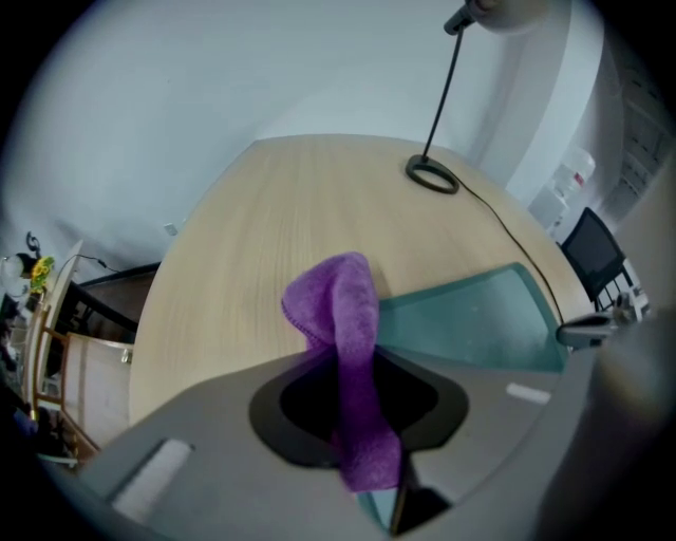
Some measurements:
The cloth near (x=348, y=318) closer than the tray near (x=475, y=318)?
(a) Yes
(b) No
(a)
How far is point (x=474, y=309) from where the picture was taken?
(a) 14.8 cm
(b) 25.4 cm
(a)
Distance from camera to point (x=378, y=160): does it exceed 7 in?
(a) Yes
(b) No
(a)
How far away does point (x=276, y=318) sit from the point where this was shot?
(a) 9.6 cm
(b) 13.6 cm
(b)
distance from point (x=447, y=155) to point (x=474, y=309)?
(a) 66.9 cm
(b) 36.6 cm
(a)
